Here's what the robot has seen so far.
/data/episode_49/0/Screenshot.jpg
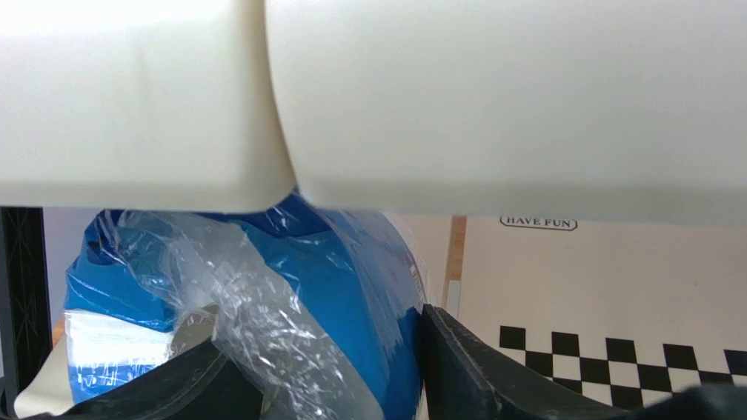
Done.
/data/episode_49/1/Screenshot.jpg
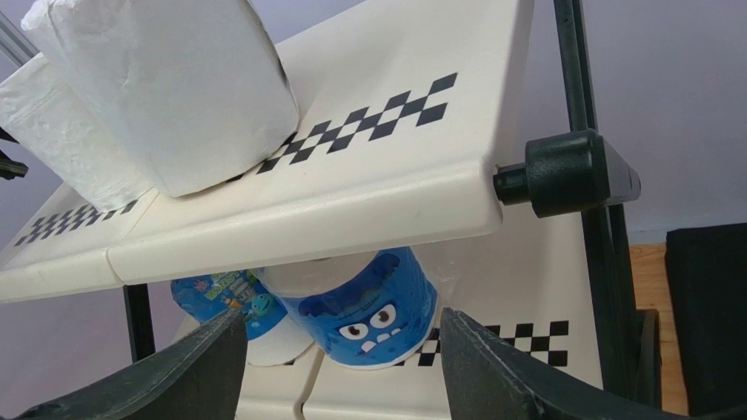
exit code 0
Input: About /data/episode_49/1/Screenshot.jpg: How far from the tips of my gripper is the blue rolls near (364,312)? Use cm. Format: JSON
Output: {"value_cm": 19.2}
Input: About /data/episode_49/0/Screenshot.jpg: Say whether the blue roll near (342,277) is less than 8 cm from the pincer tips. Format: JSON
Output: {"value": true}
